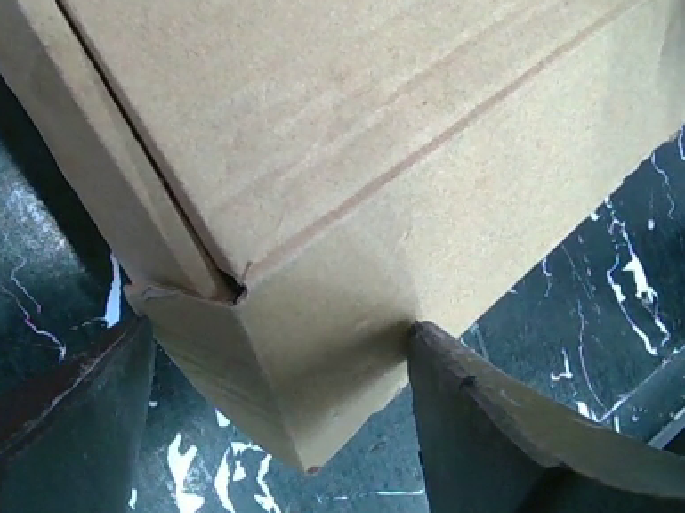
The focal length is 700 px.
Operator: Quick sanity check: is the cardboard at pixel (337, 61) closer than 0.1 m to the end effector tips?
Robot: Yes
